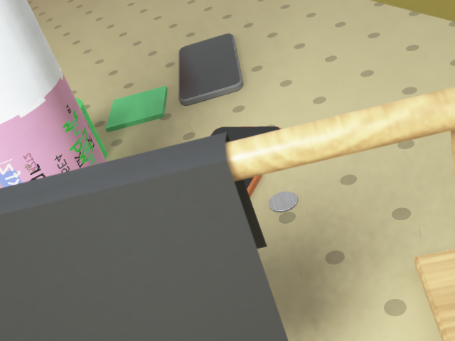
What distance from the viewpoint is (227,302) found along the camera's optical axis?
0.812 feet

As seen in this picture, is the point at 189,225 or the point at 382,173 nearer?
the point at 189,225

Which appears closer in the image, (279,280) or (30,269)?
(30,269)

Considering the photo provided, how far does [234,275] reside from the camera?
0.24m

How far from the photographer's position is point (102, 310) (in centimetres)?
25.1

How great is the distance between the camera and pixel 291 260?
0.40 metres

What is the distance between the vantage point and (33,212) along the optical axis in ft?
0.73

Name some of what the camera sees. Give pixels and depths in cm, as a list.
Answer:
- phone [208, 69]: 65.9 cm
- tile [137, 109]: 63.9 cm

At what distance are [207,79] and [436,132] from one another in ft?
1.48

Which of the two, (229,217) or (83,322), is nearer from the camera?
(229,217)

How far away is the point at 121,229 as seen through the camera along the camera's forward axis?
0.23 metres

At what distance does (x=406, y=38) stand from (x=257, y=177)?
24.6cm

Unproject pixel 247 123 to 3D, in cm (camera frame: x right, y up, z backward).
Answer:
(1.8, 4.4, -56.1)

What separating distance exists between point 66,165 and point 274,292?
0.15 meters

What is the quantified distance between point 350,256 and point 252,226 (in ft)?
0.50

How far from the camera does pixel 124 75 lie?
73.5cm

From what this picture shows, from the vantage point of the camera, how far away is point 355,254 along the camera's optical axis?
38.8 cm

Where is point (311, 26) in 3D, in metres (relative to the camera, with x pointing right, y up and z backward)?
(0.098, 0.167, -0.694)
